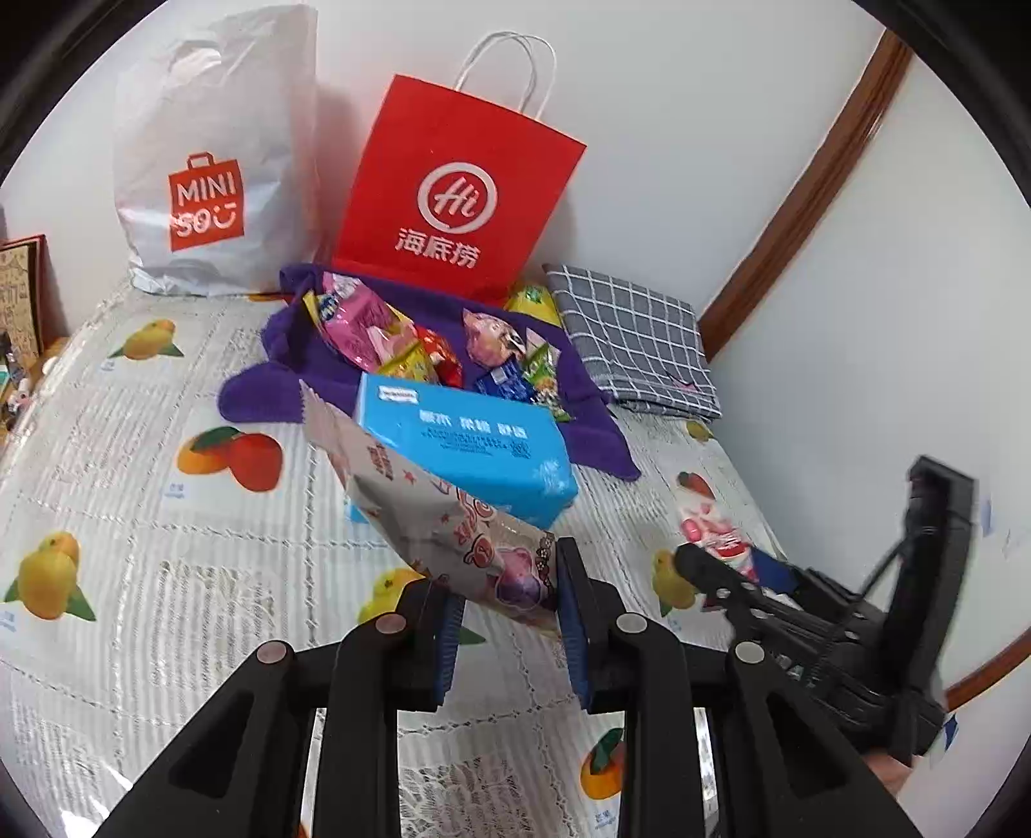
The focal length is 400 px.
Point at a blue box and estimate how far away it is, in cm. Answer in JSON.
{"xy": [471, 445], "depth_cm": 25.4}
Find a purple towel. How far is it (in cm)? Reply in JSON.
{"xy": [413, 303], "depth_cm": 43.2}
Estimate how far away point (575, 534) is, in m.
0.325
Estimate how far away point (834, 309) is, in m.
0.496
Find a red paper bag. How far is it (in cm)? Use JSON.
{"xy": [452, 187], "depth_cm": 34.9}
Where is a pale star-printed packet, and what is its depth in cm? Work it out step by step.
Position in the image: (445, 510)
Opposite edges: (402, 558), (447, 482)
Apparent size = √((447 - 402)² + (558 - 482)²) = 88 px
Physical size ≈ 2.1 cm
Depth = focal length × physical size / apparent size = 400 × 2.1 / 88 = 9.5 cm
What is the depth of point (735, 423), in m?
0.700
